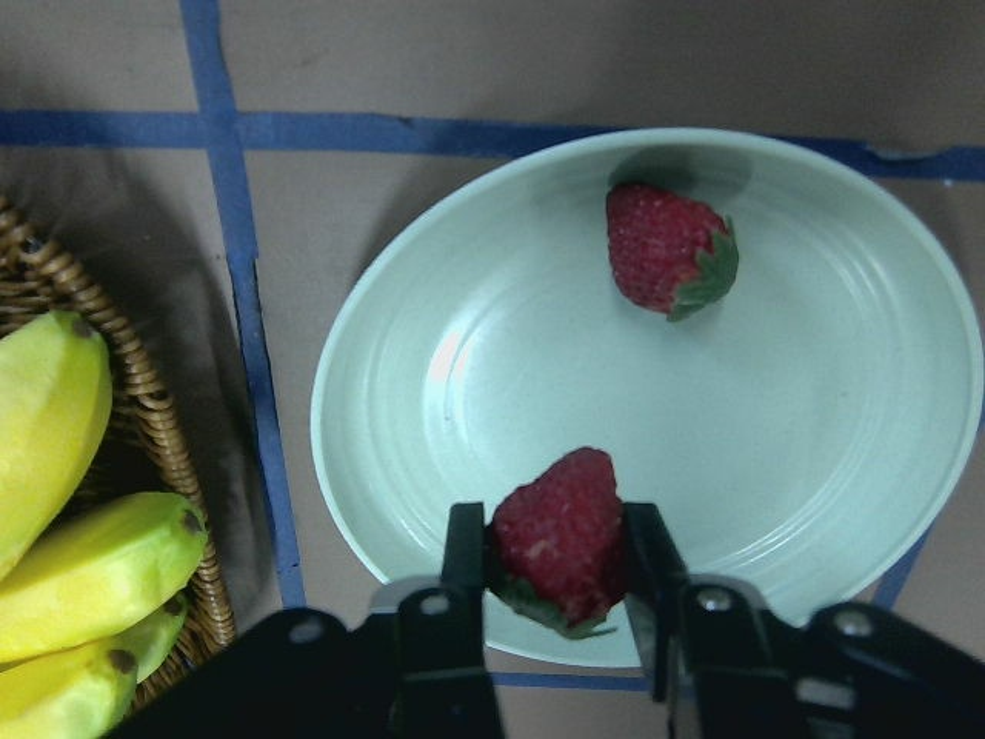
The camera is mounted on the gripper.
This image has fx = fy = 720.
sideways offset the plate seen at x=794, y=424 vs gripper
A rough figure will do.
Around 8 centimeters to the right.
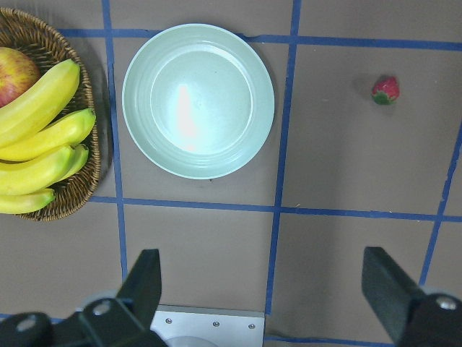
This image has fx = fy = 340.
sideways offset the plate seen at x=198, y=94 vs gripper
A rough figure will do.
Around 7 centimeters to the left.
